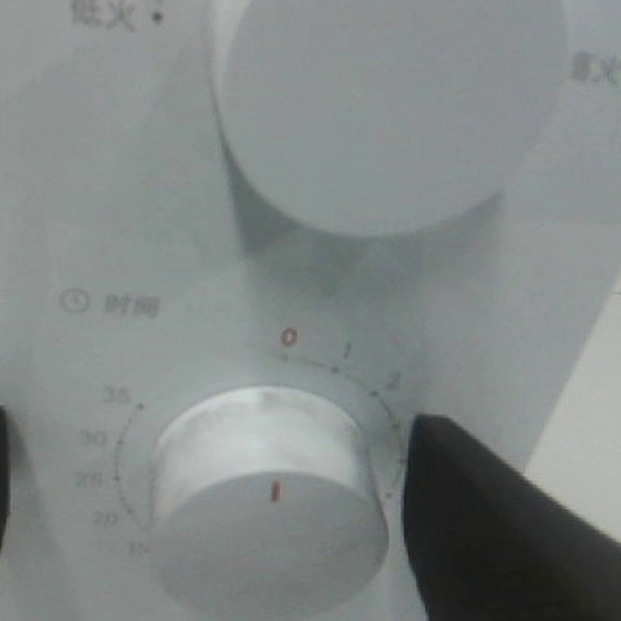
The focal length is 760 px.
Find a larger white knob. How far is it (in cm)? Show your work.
Location: (390, 71)
Opposite edges: (213, 82), (562, 82)
Span in pixels = 562 - 213 = 349 px
Actual span ≈ 3.6 cm
Distance from the camera = focal length * actual span / span in pixels = 760 * 3.6 / 349 = 7.8 cm
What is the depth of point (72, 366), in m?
0.12
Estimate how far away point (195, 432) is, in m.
0.12
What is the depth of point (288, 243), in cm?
10.6
